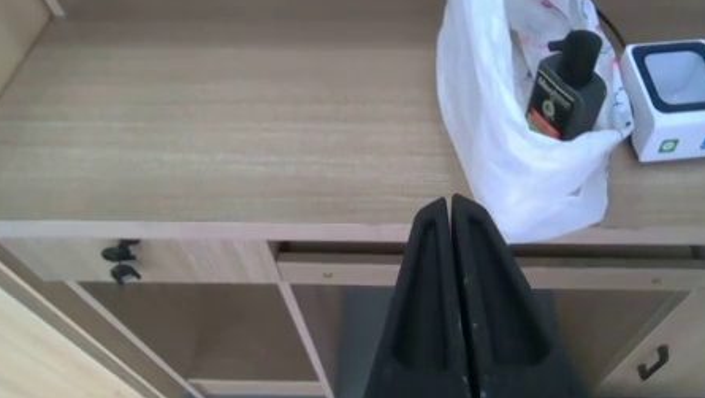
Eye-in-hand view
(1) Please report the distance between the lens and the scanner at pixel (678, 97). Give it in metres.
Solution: 0.502 m, roughly.
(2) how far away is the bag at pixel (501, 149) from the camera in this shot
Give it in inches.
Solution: The depth is 16.1 in.
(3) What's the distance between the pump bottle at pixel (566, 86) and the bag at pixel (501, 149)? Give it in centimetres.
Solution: Just about 11.1 cm.
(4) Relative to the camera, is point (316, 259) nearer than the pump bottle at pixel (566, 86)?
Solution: no
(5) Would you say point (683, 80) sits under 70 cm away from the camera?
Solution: yes
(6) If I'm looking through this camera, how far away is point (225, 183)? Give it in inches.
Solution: About 21.5 in.
